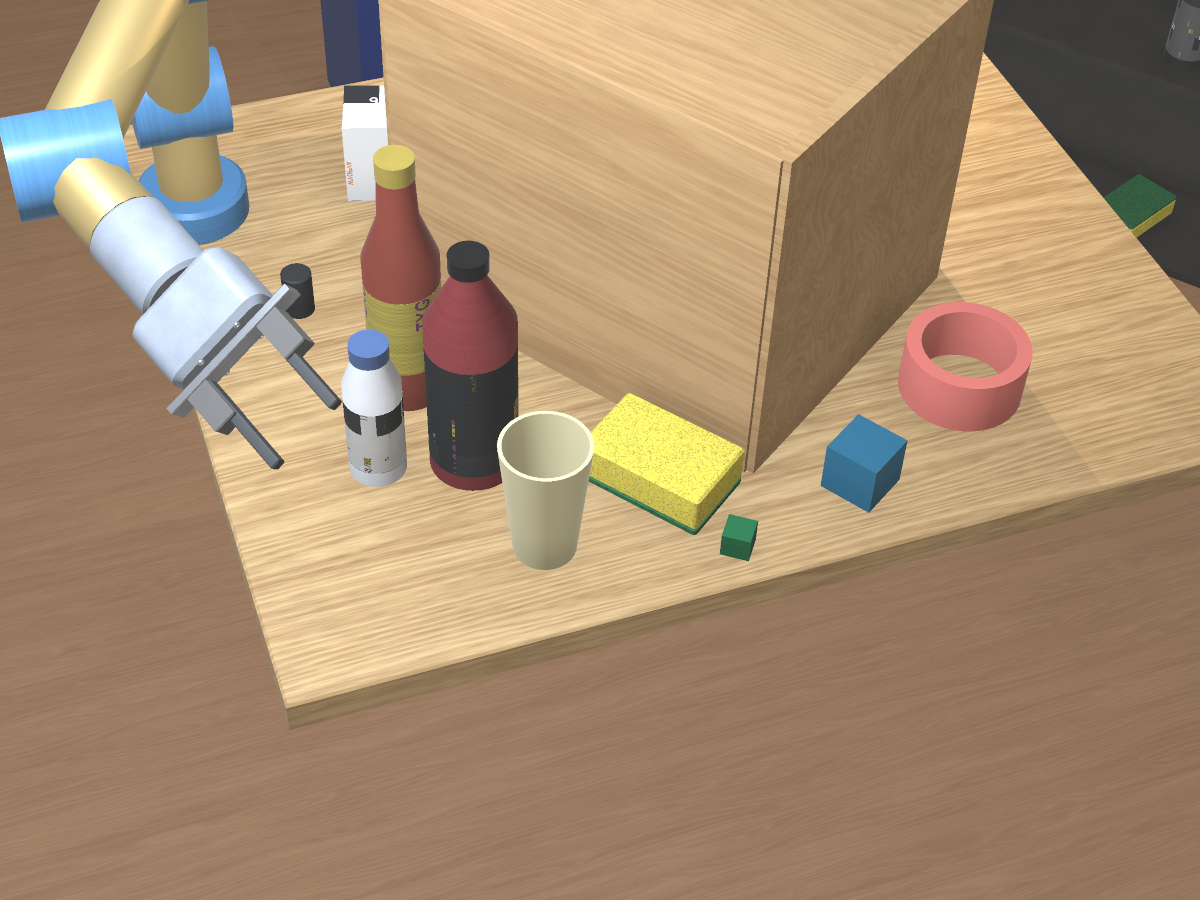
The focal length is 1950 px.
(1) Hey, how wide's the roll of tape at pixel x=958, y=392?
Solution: 0.3 feet
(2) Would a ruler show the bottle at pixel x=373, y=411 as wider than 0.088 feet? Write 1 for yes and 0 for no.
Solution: 1
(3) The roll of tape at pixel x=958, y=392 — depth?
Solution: 5.0 feet
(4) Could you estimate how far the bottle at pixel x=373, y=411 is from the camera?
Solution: 4.7 feet
